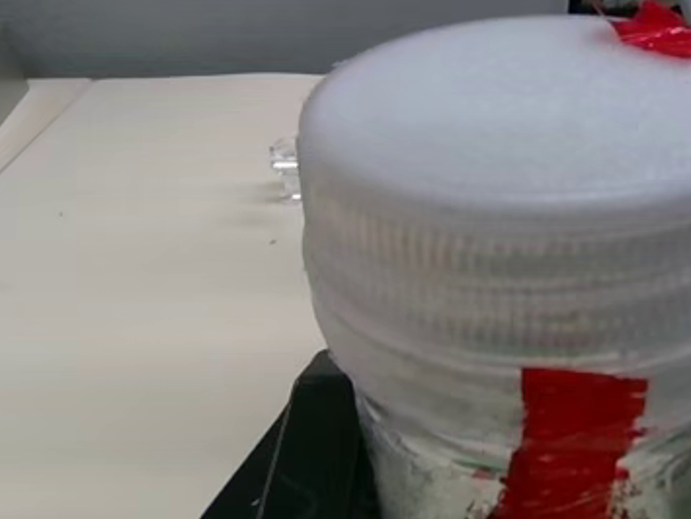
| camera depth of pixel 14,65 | 0.645 m. |
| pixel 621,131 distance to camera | 0.053 m. |
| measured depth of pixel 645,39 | 0.063 m. |
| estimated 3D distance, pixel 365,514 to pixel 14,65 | 0.661 m. |
